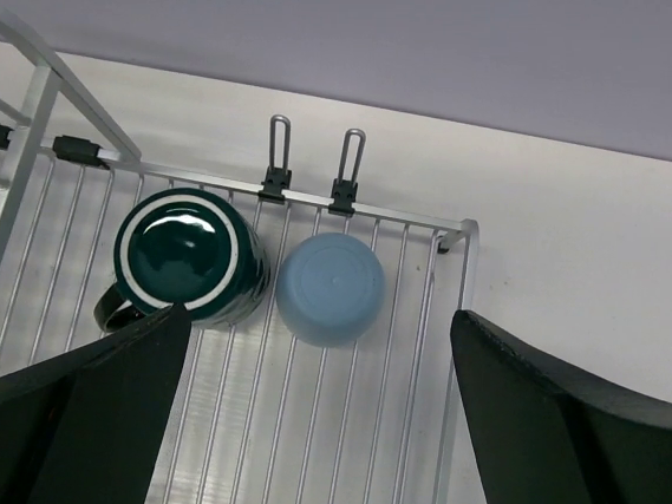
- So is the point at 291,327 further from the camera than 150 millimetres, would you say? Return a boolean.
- True
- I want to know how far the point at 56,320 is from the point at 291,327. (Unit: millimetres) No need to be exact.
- About 236 millimetres.
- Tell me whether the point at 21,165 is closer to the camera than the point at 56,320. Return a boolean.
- True
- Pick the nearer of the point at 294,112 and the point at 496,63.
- It's the point at 496,63.
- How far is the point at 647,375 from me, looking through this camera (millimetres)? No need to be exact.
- Roughly 408 millimetres.
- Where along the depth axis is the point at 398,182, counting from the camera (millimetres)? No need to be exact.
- Estimated at 425 millimetres.
